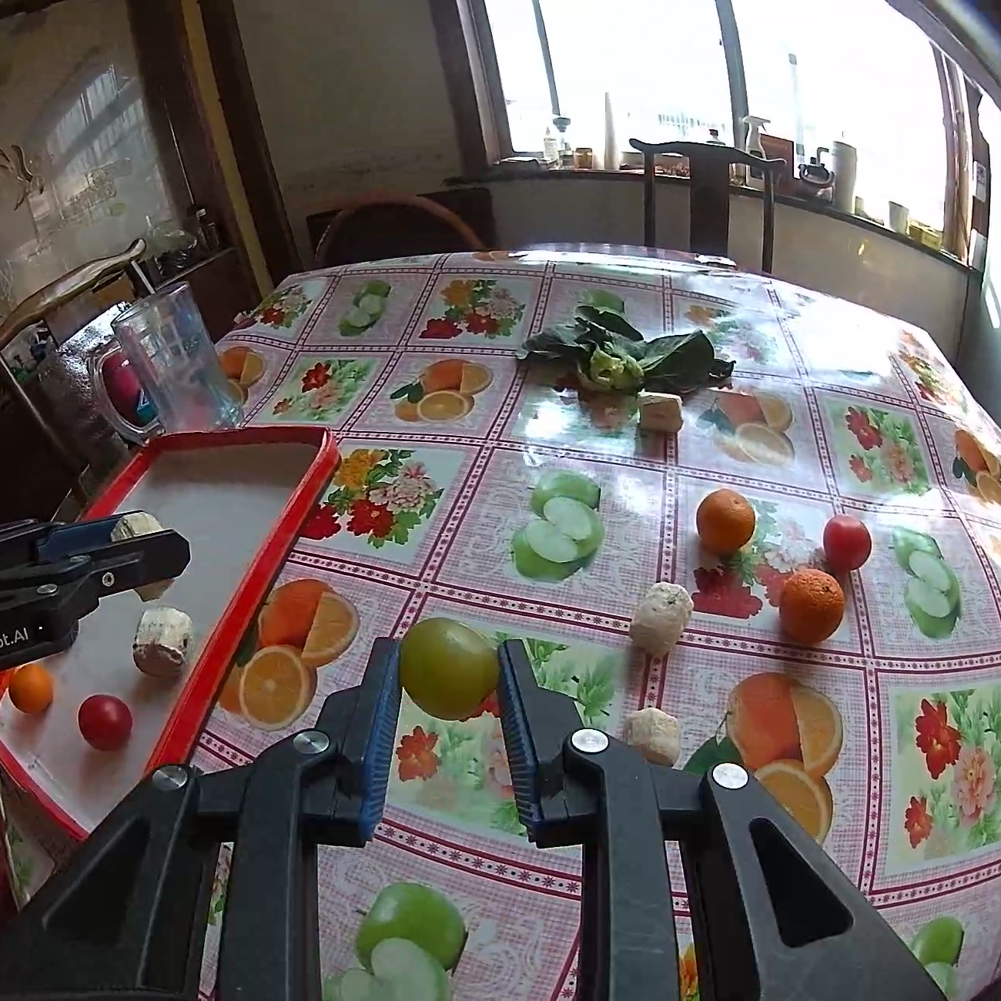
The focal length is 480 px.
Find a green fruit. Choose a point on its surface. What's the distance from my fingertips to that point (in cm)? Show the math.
Where the fingertips would meet: at (448, 659), depth ≈ 12.9 cm
Green fruit: at (446, 667), depth ≈ 10.9 cm
Forward = object depth - fingertip depth = 10.9 - 12.9 = -2.0 cm
Right of the fingertips ≈ -0.1 cm
Down from the fingertips ≈ -0.4 cm
Total distance = √(forward² + right² + down²) = √((-2.0)² + (-0.1)² + (-0.4)²) = 2.0 cm
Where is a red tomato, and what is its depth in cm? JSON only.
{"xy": [847, 541], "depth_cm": 19.2}
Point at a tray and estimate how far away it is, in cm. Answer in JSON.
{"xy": [272, 532], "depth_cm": 25.7}
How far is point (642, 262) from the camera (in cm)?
42.6
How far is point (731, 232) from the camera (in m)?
1.002
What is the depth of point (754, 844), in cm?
4.9
